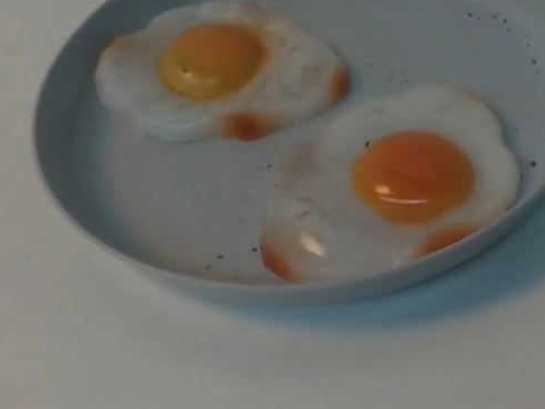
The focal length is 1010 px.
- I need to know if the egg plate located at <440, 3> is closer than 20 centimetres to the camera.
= no
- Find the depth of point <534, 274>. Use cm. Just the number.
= 28.5
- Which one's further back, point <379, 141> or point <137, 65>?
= point <137, 65>
